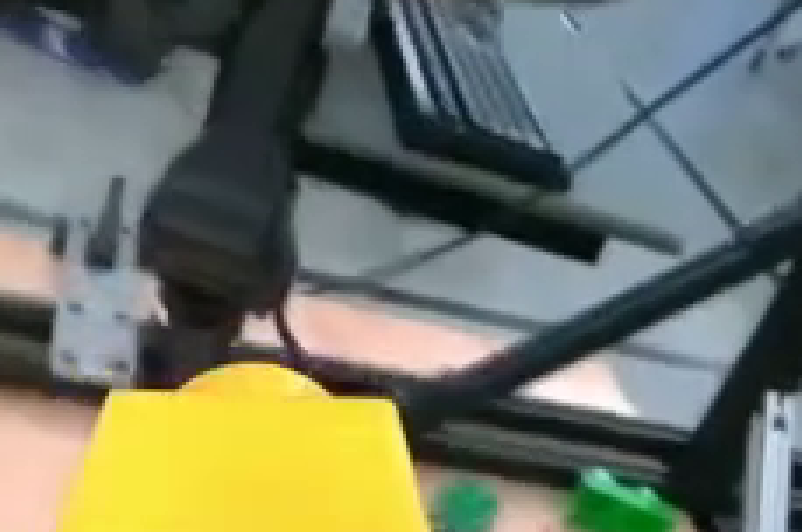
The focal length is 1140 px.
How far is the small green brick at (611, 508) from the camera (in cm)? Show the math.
Real span ≈ 6.5 cm
Endpoints: (573, 494), (671, 531)
Span in the image = √((671 − 573)² + (531 − 494)²) = 105 px
Distance = focal length × real span / span in the image = 1140 × 6.5 / 105 = 70.6 cm
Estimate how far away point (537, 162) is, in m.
0.979
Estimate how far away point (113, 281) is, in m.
0.754
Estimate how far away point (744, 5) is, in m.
4.977
